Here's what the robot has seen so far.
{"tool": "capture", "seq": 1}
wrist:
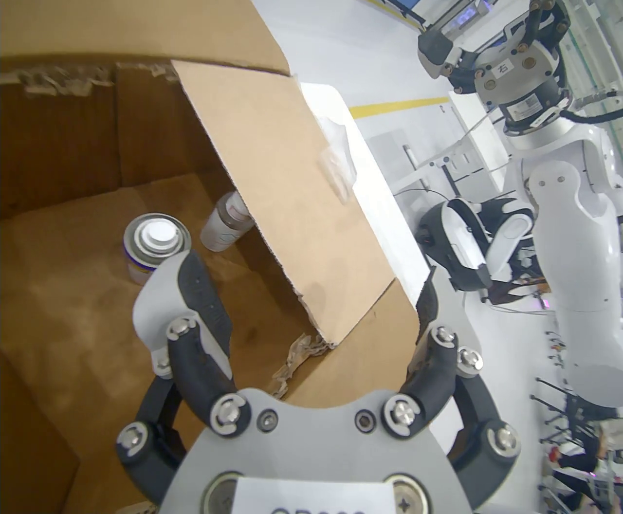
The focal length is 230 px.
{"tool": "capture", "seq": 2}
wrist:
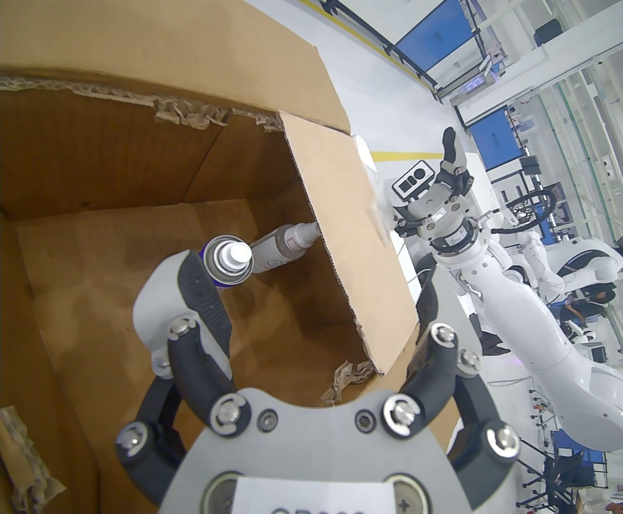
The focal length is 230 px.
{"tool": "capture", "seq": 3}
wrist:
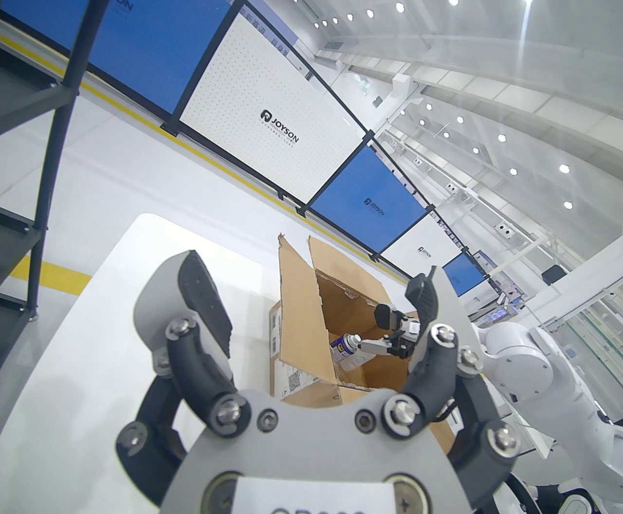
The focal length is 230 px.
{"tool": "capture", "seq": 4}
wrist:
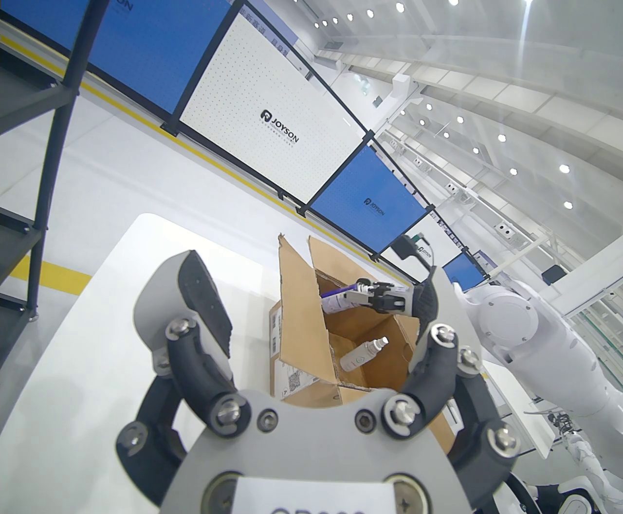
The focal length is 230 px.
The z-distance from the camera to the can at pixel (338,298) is 0.44 metres.
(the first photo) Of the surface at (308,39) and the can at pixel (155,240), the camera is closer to the can at pixel (155,240).
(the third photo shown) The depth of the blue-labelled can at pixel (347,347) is 0.49 metres.
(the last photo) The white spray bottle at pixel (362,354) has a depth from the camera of 0.54 metres.
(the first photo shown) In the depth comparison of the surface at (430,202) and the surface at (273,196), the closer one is the surface at (273,196).
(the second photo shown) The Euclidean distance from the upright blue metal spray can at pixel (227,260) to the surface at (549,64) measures 7.01 metres.
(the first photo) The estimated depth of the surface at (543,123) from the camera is 0.23 metres.
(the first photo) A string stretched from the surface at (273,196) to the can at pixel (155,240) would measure 0.09 metres.
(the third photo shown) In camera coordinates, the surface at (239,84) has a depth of 1.86 metres.
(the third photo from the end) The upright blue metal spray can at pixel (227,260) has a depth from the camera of 0.18 metres.
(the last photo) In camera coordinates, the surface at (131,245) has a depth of 0.41 metres.
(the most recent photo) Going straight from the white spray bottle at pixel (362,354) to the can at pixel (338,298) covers 0.19 metres.
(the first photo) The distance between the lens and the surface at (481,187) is 2.45 metres.
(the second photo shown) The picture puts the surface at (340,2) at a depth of 2.10 metres.
